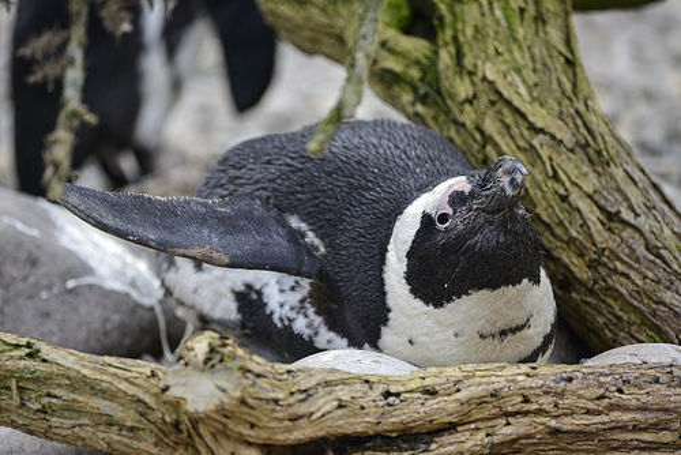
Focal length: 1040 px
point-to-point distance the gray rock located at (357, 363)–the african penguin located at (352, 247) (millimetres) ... 99
